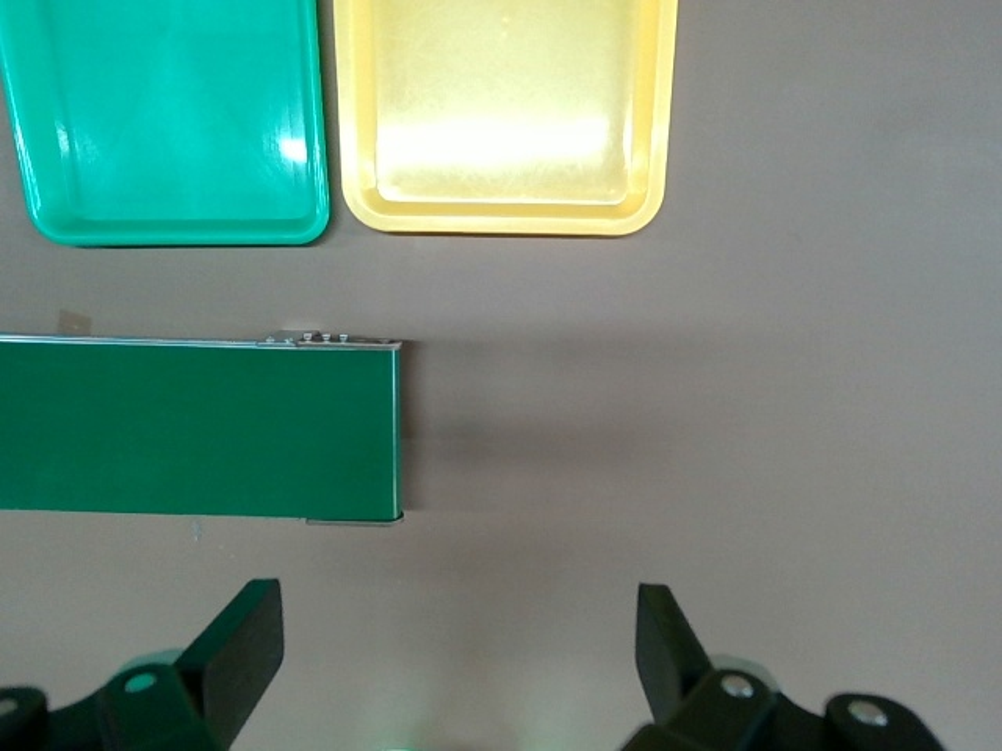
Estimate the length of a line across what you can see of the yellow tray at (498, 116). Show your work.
True span ≈ 26.7 cm
Opposite edges: (340, 117), (669, 117)
Span in the image = 669 - 340 = 329 px
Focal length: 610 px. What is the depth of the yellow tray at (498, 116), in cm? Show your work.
Depth = focal length × true span / span in the image = 610 × 26.7 / 329 = 49.5 cm
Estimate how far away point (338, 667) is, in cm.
63.4
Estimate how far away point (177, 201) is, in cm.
52.3
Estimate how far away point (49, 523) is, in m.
0.60
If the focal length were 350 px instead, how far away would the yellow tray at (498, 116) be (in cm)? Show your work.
Depth = focal length × true span / span in the image = 350 × 26.7 / 329 = 28.4 cm
